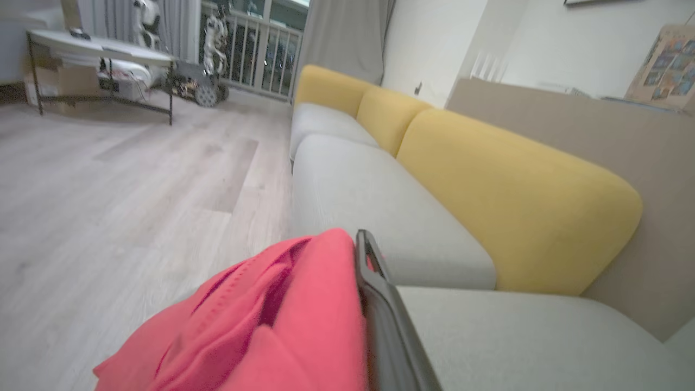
1. So how far away from us is the spot at pixel [634, 366] in this picture, in metres? Answer in a sentence.
The depth is 0.513 m.
2. What distance is the spot at pixel [221, 260] from the camera at, in metres? Tell me briefly.
0.947 m or so.
3. The spot at pixel [467, 19] to the spot at pixel [634, 366], how far, in metres? Tell me briefly.
roughly 1.936 m
4. Can you tell how much farther the camera is from the spot at pixel [248, 99] than from the spot at pixel [311, 169], in metres? Answer in a sentence.
The gap is 2.236 m.
